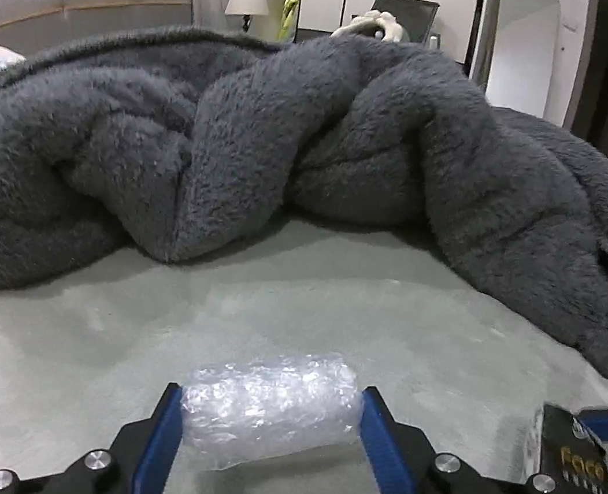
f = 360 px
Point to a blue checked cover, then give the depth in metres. I can't answer that: there isn't a blue checked cover in the photo.
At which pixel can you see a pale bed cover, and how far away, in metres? [42, 381], 0.144 meters
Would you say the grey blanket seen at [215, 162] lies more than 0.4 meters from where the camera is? No.
